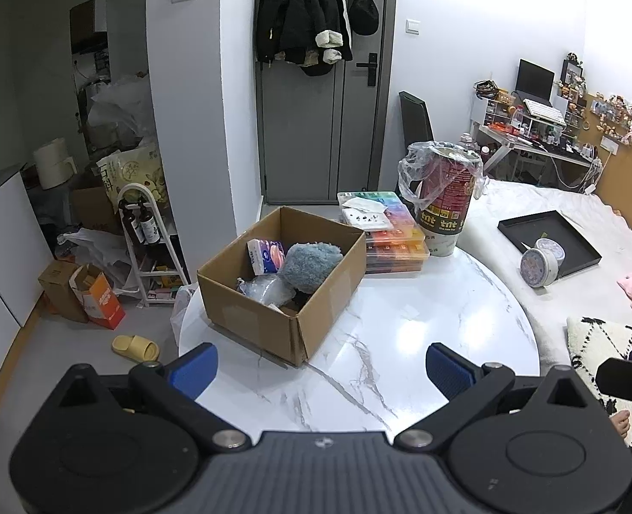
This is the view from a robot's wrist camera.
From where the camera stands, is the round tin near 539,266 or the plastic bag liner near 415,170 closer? The plastic bag liner
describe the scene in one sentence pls A black gripper faces a round marble-patterned table holding an open cardboard box of items, with a bed, a desk and a door with coats hanging on it in the background.
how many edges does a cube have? A cube has 12 edges.
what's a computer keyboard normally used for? It's used for typing text and commands into a computer.
